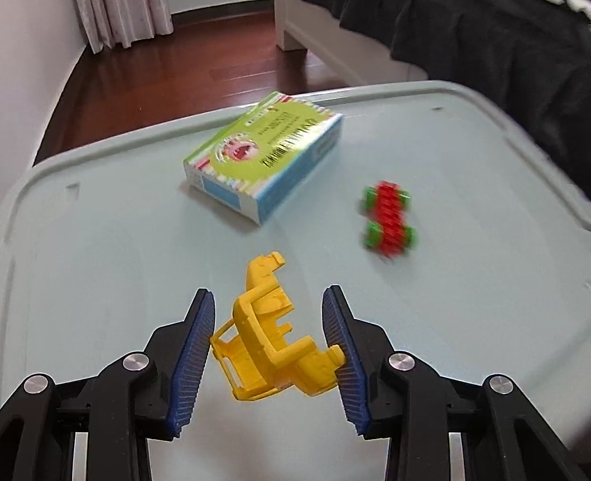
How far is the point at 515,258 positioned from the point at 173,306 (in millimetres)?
288

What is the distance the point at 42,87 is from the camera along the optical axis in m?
0.848

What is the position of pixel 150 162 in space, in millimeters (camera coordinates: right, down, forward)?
(-152, -80, 330)

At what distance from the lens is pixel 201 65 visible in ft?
4.236

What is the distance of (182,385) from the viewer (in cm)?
7.2

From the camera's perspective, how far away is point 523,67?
34.9cm

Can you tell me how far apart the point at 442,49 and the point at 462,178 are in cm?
30.3

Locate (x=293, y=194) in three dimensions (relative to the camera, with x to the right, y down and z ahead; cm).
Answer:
(-0.1, -4.1, 30.4)

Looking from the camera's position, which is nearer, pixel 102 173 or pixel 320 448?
pixel 320 448

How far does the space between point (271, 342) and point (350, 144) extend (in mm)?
290

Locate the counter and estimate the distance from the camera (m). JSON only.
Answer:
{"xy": [464, 311], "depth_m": 0.234}

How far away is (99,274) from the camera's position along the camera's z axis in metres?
0.248

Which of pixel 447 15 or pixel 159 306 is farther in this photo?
pixel 447 15

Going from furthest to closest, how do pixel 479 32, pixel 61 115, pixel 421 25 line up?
pixel 61 115 > pixel 421 25 > pixel 479 32

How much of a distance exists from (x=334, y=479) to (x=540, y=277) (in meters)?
0.235

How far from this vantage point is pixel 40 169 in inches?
12.45

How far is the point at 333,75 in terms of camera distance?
1211 mm

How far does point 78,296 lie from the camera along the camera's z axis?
23.3 centimetres
